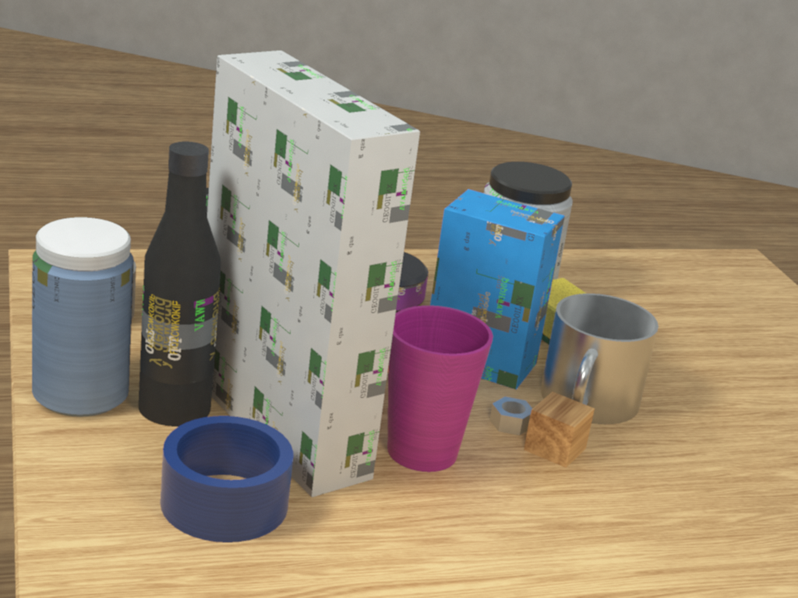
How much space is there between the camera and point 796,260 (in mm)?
3274

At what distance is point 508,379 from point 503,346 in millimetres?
32

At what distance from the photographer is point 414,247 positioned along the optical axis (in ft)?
10.074

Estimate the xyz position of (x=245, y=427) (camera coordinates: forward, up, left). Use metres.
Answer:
(1.034, -0.098, 0.117)

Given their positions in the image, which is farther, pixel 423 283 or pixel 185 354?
pixel 423 283

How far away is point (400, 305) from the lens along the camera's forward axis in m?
1.331

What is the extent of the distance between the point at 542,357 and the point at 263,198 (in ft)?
1.259

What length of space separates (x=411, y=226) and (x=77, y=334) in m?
2.138

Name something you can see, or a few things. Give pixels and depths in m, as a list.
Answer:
- block [559,429]: 1.114 m
- box [499,276]: 1.193 m

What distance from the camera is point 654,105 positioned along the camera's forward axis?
3750 millimetres

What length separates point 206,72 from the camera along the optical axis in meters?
4.015

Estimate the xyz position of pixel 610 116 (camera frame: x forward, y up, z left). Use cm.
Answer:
(379.4, 51.2, -59.2)

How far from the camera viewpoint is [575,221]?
3325 millimetres

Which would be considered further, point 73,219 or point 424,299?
point 424,299

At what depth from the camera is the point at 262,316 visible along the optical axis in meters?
1.055

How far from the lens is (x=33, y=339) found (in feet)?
3.573

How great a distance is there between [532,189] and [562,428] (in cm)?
29.4

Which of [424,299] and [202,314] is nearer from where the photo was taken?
[202,314]
